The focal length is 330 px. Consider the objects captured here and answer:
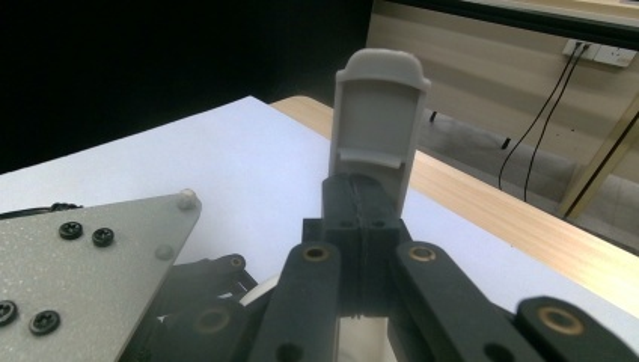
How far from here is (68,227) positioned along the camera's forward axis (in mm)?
77

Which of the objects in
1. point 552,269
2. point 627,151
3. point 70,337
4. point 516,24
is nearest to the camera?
point 70,337

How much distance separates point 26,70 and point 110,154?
323mm

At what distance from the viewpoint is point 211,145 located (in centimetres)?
39.4

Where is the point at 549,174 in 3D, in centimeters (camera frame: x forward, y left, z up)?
(154.8, -109.6, 3.0)

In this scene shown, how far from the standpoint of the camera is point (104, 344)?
0.063 meters

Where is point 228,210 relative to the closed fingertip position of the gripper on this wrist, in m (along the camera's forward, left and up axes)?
(0.195, 0.094, -0.021)

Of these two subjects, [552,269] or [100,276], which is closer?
[100,276]

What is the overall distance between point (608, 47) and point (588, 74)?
0.302ft

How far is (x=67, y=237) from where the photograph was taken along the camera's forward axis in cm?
7.6

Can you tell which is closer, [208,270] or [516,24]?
[208,270]

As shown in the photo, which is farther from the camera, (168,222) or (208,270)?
(208,270)

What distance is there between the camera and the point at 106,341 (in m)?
0.064

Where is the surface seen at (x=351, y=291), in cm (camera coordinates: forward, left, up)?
(8.4, -0.8, -2.8)

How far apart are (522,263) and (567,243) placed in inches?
3.57

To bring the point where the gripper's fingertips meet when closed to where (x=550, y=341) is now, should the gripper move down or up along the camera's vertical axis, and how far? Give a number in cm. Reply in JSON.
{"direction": "down", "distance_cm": 1.7}

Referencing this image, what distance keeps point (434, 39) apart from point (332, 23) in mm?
469

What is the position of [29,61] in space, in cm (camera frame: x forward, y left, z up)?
(52.6, 46.8, 19.3)

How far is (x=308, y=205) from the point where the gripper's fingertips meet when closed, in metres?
0.206

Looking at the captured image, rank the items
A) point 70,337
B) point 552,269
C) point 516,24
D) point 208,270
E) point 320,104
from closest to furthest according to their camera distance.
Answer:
point 70,337, point 208,270, point 552,269, point 320,104, point 516,24

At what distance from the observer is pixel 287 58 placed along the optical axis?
986 millimetres

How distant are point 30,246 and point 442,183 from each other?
0.381 meters

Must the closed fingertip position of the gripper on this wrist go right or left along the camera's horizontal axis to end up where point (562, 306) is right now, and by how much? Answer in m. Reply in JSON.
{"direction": "right", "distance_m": 0.032}

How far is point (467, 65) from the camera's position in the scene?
4.154 ft

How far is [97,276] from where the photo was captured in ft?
0.238

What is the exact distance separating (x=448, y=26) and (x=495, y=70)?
0.794 feet

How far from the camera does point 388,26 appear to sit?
1.394m
